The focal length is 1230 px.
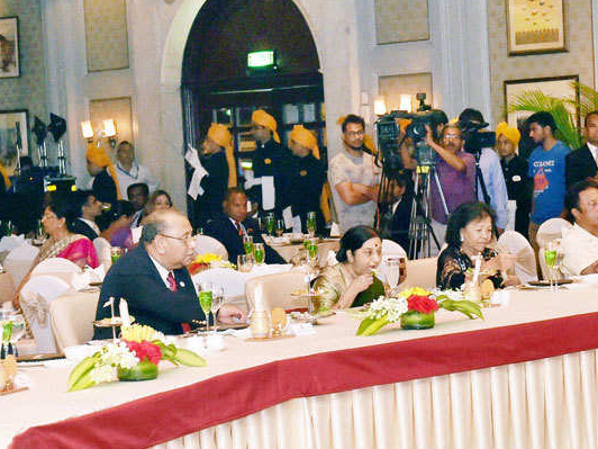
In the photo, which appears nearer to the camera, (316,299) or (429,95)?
(316,299)

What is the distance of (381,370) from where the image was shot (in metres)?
4.09

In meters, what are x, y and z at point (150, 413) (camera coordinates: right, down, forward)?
(-0.41, 0.52, 3.40)

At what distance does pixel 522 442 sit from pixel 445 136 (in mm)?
4723

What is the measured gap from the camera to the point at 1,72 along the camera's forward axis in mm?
15042

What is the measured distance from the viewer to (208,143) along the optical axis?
466 inches

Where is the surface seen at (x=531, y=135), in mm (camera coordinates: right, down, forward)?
(1876, -718, 9962)

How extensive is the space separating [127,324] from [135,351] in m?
0.42

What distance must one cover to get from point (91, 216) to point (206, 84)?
15.6ft

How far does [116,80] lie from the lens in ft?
46.6

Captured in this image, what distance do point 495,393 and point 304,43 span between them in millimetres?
9677

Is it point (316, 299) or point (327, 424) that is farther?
point (316, 299)

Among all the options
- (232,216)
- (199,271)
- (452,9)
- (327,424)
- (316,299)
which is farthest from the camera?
(452,9)

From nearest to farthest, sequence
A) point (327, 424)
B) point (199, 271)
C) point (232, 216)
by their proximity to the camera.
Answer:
point (327, 424) < point (199, 271) < point (232, 216)

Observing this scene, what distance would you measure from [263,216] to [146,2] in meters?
3.04

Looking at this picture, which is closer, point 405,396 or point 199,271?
point 405,396

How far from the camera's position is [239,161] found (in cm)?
1403

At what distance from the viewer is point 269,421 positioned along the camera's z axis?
392cm

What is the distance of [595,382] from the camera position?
458cm

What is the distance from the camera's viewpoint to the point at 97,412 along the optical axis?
3.25 metres

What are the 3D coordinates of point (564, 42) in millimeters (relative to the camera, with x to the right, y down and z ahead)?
(2484, -1701, 11520)

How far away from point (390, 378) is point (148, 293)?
1125mm

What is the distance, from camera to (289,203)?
36.4 feet
